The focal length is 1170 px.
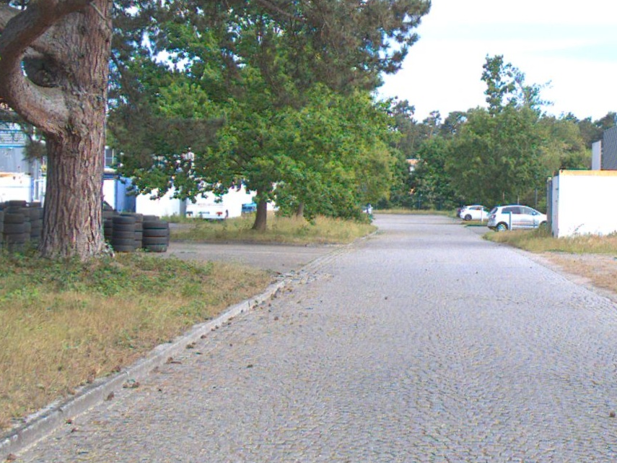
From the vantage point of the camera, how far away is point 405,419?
28.2ft

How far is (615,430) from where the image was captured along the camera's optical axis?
8.19 meters

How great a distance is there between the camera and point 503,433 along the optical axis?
8028mm

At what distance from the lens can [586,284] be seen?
2353cm

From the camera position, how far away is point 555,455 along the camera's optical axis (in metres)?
7.28

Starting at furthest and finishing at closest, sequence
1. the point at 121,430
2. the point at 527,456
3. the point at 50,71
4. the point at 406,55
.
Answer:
the point at 406,55, the point at 50,71, the point at 121,430, the point at 527,456

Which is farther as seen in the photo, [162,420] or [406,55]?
[406,55]

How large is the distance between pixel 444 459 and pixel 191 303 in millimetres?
9624

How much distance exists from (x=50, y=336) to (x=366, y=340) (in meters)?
4.06

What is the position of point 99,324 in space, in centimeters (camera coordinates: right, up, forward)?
(-218, -93, 1252)

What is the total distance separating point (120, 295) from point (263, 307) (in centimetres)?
350

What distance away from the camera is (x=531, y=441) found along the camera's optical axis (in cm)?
770

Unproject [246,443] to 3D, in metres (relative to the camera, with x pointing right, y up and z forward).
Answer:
(-0.40, -1.34, 7.83)

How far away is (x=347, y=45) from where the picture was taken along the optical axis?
2215 centimetres

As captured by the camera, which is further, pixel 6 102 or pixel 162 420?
pixel 6 102

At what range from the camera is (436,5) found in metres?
23.9

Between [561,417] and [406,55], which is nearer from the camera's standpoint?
[561,417]

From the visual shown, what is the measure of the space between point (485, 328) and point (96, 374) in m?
6.15

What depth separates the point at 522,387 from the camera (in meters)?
10.1

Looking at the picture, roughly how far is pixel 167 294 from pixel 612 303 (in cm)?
723

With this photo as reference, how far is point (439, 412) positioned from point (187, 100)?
33045 millimetres

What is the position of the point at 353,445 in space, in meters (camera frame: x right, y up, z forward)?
(0.30, -1.32, 7.61)

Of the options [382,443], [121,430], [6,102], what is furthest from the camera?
[6,102]
